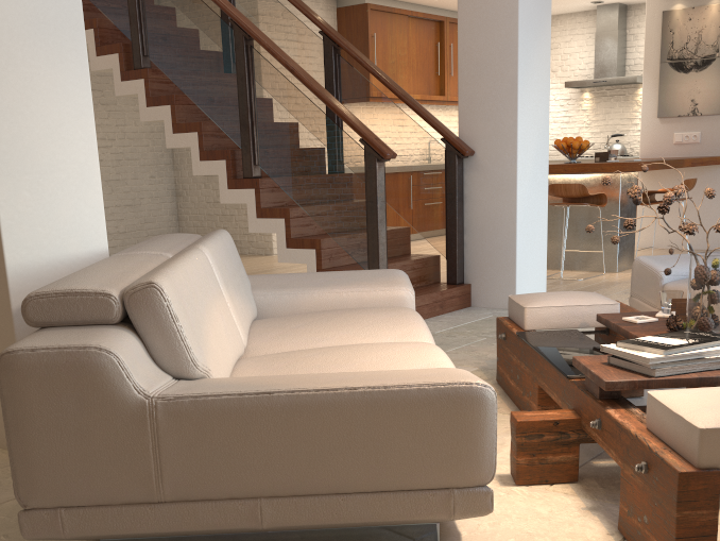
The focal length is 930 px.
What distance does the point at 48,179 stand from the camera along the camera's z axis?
3.41 meters

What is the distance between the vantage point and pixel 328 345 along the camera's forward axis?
127 inches

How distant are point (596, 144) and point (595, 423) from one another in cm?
1100

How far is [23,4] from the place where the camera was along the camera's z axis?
3.34 m

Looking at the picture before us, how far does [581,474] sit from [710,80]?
746cm

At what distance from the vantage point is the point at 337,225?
5922 millimetres

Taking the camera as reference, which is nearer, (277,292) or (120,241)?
(277,292)

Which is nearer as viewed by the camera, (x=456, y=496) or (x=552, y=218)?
(x=456, y=496)

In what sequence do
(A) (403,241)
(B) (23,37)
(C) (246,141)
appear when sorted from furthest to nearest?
1. (A) (403,241)
2. (C) (246,141)
3. (B) (23,37)

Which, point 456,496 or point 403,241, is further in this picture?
point 403,241

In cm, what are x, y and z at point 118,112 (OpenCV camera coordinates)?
(-273, -175, 1085)

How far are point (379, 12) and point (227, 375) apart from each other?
30.6ft

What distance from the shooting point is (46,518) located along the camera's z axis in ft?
6.74

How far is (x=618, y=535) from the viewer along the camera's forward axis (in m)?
2.45

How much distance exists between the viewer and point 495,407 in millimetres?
2097

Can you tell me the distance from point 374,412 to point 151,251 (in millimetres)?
1408

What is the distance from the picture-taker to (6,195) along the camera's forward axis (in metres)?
3.28

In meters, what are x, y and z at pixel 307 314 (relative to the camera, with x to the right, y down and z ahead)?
(-0.21, 0.18, 3.75)

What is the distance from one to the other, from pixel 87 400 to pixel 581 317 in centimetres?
239

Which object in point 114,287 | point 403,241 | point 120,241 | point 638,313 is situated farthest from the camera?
point 120,241

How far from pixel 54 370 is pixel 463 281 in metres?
4.69

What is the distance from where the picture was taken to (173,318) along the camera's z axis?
89.9 inches

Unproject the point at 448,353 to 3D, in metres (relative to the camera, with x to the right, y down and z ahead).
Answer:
(0.47, 0.44, 4.95)
